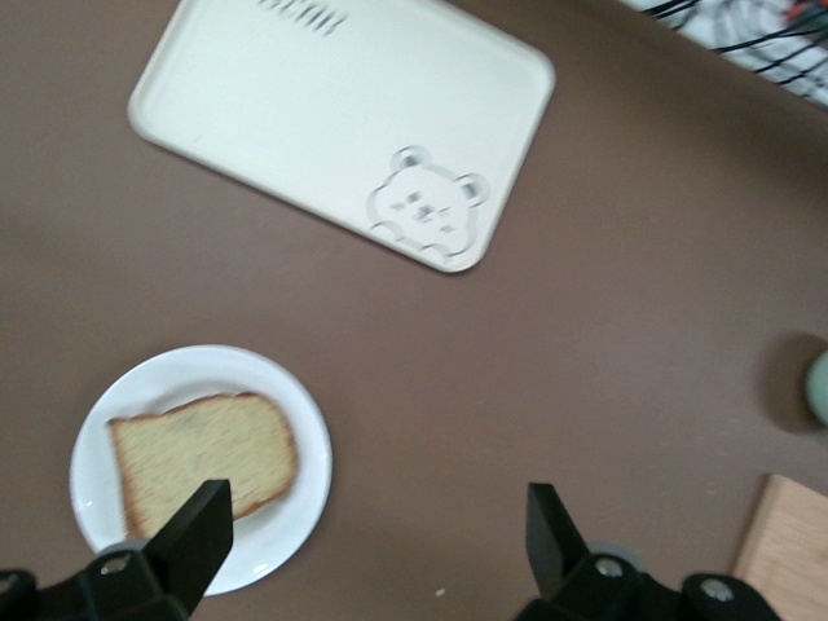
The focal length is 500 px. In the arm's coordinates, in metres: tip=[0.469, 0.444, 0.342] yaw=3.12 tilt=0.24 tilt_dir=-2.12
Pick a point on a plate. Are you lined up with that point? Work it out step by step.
Plate: at (185, 374)
Where the gripper would land: (361, 402)
Error right in the image ~ -0.167 m
Error up in the image ~ 0.031 m
Image right, in the arm's axes = (cos(yaw), sin(yaw)) = (cos(3.12), sin(3.12)) = (-1.000, 0.022)
Image up, in the arm's axes = (-sin(yaw), cos(yaw)) = (-0.022, -1.000)
Move = error right * image right + error up * image up = -0.167 * (-1.000, 0.022) + 0.031 * (-0.022, -1.000) = (0.166, -0.035) m
Target = tip + move = (0.469, 0.444) + (0.166, -0.035) = (0.635, 0.409) m
Length of the move = sqrt(0.166**2 + (-0.035)**2) = 0.170 m
Lined up (within 0.02 m)? 0.170 >= 0.02, so no
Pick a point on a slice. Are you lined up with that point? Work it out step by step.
Slice: at (220, 436)
Where the gripper would land: (361, 402)
Error right in the image ~ -0.127 m
Error up in the image ~ -0.024 m
Image right, in the arm's axes = (cos(yaw), sin(yaw)) = (cos(3.12), sin(3.12)) = (-1.000, 0.022)
Image up, in the arm's axes = (-sin(yaw), cos(yaw)) = (-0.022, -1.000)
Move = error right * image right + error up * image up = -0.127 * (-1.000, 0.022) + (-0.024) * (-0.022, -1.000) = (0.128, 0.021) m
Target = tip + move = (0.469, 0.444) + (0.128, 0.021) = (0.597, 0.465) m
Length of the move = sqrt(0.128**2 + 0.021**2) = 0.130 m
Lined up (within 0.02 m)? 0.130 >= 0.02, so no
